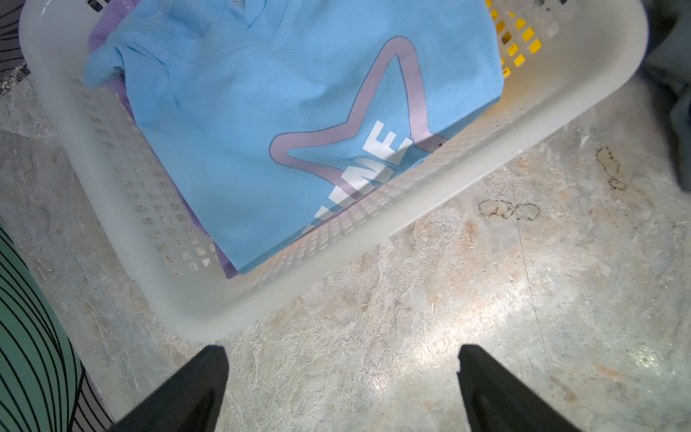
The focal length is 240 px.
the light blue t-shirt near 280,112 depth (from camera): 0.192 m
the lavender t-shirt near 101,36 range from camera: 0.182 m
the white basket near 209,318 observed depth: 0.159 m
